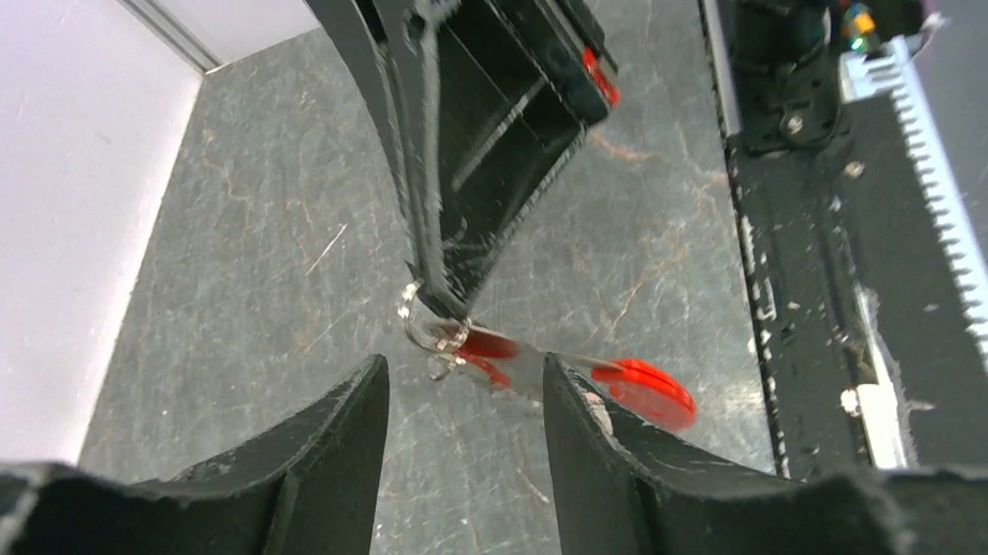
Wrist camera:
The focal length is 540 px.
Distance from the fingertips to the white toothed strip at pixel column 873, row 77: 44 centimetres.
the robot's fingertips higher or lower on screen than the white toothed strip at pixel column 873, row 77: Lower.
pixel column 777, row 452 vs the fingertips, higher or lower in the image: Lower.
